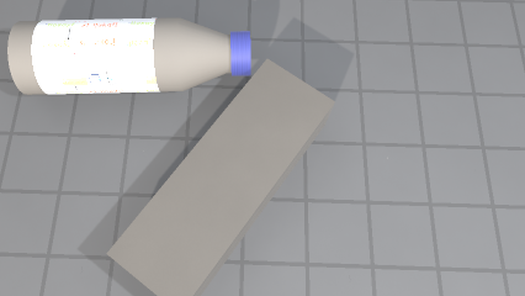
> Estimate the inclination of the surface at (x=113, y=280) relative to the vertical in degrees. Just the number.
90
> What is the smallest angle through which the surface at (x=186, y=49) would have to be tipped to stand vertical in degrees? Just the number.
59
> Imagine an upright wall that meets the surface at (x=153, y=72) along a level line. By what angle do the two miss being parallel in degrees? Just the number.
33
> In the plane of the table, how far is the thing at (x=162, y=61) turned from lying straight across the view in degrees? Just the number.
2
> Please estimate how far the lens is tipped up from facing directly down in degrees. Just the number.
20
